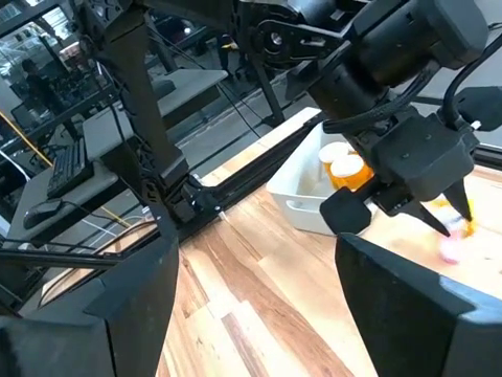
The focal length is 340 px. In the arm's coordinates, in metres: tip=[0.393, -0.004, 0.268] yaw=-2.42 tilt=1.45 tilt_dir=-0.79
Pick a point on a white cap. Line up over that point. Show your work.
White cap: at (346, 167)
Going straight down, the gripper lands: below the image
Offset right in the image ≈ 0.078 m
Offset up in the image ≈ 0.352 m
Image right, in the arm's axes = (cos(yaw), sin(yaw)) = (cos(-2.42), sin(-2.42)) = (-0.751, -0.661)
Image up, in the arm's axes = (-sin(yaw), cos(yaw)) = (0.661, -0.751)
Move = offset right · image right + offset up · image up = 0.078 · (-0.751, -0.661) + 0.352 · (0.661, -0.751) = (0.174, -0.316) m
New position = tip + move = (0.393, -0.004) + (0.174, -0.316) = (0.567, -0.320) m
Distance to move = √(0.174² + (-0.316)²) = 0.361 m
Lined up before the move (within 0.02 m)? 0.361 ≥ 0.02, so no
